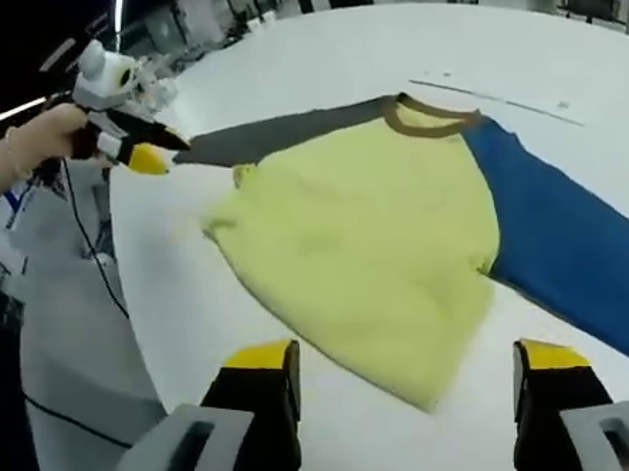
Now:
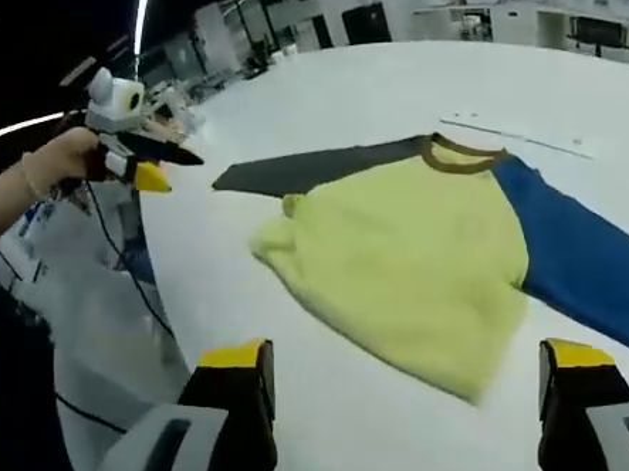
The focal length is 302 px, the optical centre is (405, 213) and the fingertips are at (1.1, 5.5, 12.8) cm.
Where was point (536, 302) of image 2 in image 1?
[506, 291]
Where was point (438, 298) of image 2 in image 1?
[390, 284]
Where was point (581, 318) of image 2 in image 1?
[557, 311]
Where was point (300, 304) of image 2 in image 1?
[244, 288]
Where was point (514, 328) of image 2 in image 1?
[477, 323]
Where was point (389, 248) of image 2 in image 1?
[340, 224]
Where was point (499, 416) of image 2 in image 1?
[457, 427]
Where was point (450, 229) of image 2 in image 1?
[410, 201]
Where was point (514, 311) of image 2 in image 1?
[479, 302]
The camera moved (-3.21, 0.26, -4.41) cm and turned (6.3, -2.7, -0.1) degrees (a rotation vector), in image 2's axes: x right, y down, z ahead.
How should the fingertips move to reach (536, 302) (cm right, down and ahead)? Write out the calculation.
Match in image 1: (506, 291)
Lens distortion: too large to triangulate
Depth by eye ≈ 25.6 cm
Right of the camera ≈ 12.4 cm
Down from the camera ≈ 8.5 cm
From the fingertips = (right, down, depth) - fingertips = (12.4, 8.5, 25.6) - (1.1, 5.5, 12.8) = (11.3, 3.0, 12.8) cm
Between the fingers? no
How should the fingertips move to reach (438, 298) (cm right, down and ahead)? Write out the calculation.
Match in image 1: (390, 284)
Lens distortion: small
Corrected for the turn = (390, 284) rotated by (-6.3, 2.7, 0.1) degrees = (404, 320)
Shift in x = 404 - 438 = -34 px
Pixels from centre = 404 - 405 = -1 px
Depth = (focal length × move right - pixels from centre × move ahead) / shift = (302 × (-3.21) - (-1) × (-4.41)) / (-34) = (-969.42 - 4.41) / (-34) = -973.83 / (-34) = 28.6 cm
Right of the camera ≈ 3.2 cm
Down from the camera ≈ 8.4 cm
From the fingertips = (right, down, depth) - fingertips = (3.2, 8.4, 28.6) - (1.1, 5.5, 12.8) = (2.1, 2.9, 15.8) cm
Between the fingers? no
